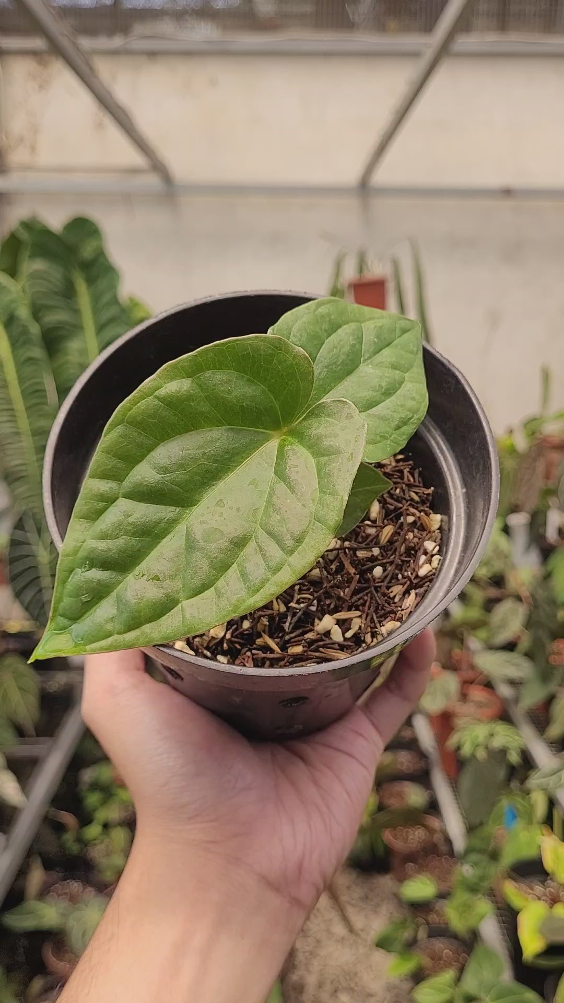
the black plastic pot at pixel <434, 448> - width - 149 millimeters.
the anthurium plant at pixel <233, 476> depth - 216 millimeters.
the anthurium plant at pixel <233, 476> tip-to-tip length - 132 millimeters.
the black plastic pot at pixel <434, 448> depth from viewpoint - 289 millimeters.
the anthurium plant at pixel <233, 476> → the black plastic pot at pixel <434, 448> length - 101 millimeters.
